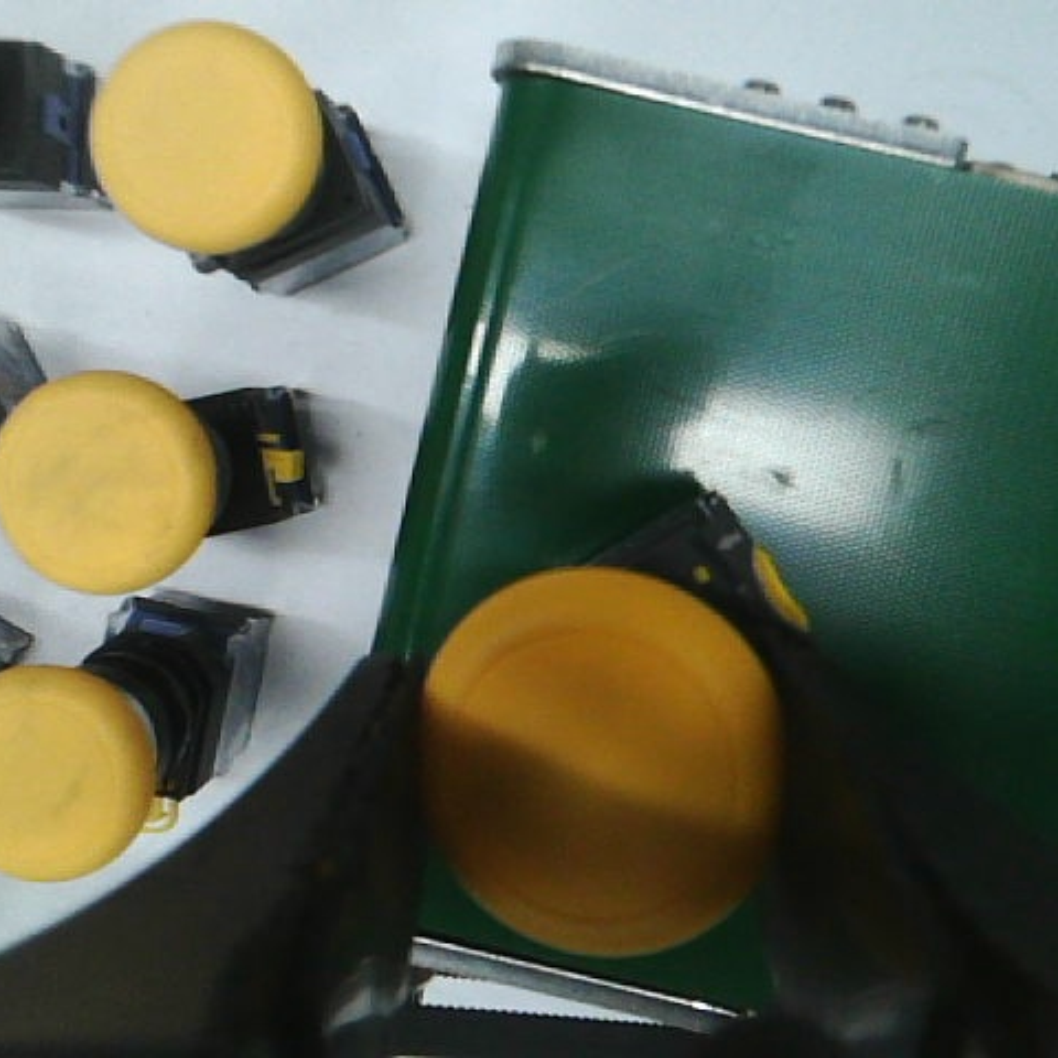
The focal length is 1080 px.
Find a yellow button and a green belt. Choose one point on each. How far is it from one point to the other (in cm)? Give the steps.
Yellow button: pixel (600, 761), depth: about 10.5 cm
Green belt: pixel (984, 441), depth: about 17.9 cm
Difference across the image: about 7.2 cm
Depth difference = 17.9 - 10.5 = 7.4 cm
Total distance = sqrt(difference across the image^2 + depth difference^2) = sqrt(7.2^2 + 7.4^2) = 10.3 cm
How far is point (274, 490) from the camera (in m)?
0.225
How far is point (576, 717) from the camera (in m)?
0.105
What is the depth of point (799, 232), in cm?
17.7
